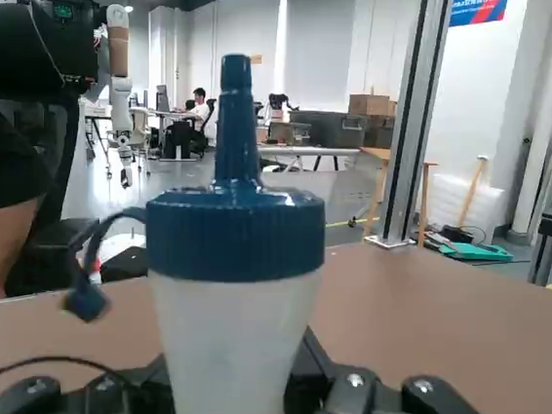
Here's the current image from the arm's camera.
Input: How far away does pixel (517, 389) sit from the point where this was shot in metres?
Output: It's 0.28 m away.
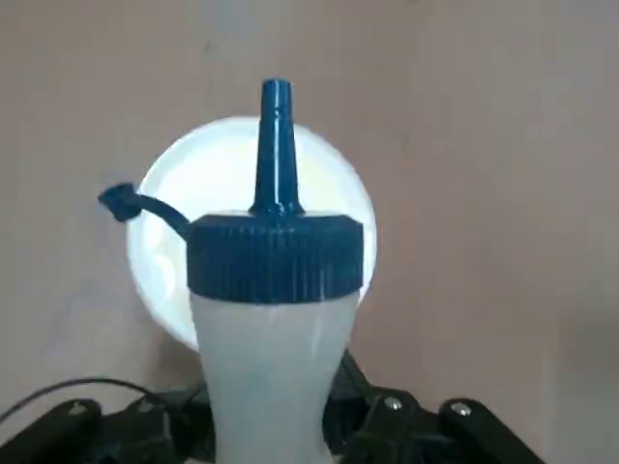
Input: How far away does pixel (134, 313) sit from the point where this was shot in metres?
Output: It's 0.26 m away.
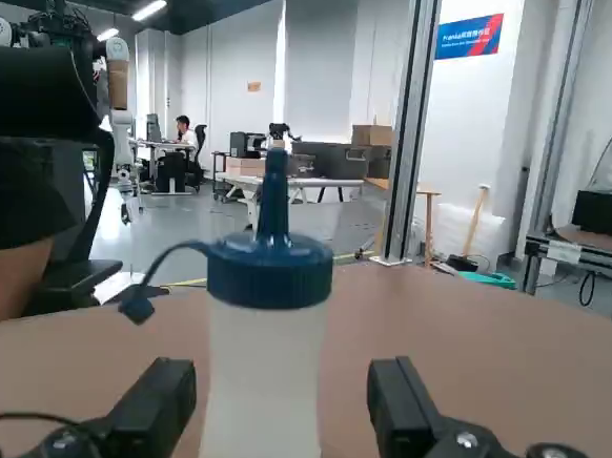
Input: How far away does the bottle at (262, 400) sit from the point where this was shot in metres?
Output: It's 0.17 m away.
